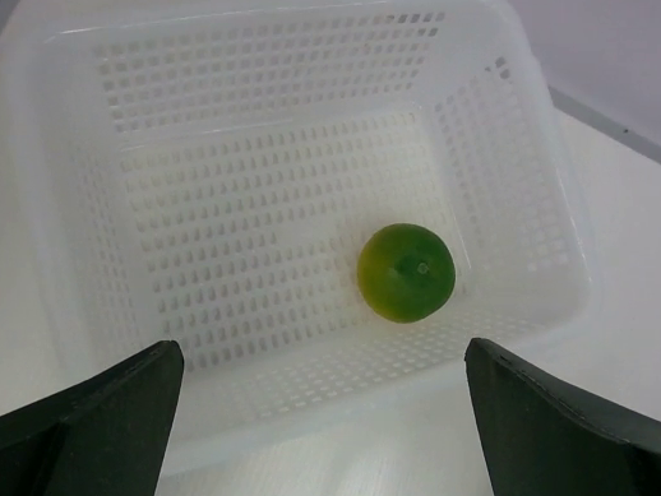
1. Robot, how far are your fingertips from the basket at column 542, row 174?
28.9 centimeters in a straight line.
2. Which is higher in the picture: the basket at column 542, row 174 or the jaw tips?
In the picture, the basket at column 542, row 174 appears higher than the jaw tips.
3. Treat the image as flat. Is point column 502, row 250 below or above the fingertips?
Point column 502, row 250 appears above the fingertips in the image.
